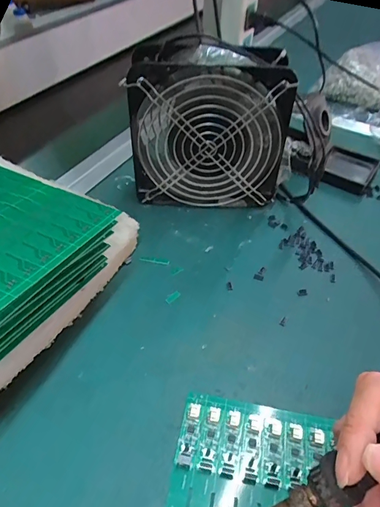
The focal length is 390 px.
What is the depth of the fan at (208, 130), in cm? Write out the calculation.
Edge pixels: (119, 84), (297, 84)
Actual size: about 18.1 cm
Size in pixels = 297 - 119 = 178 px
Distance from the camera = focal length * actual size / size in pixels = 390 * 18.1 / 178 = 39.7 cm
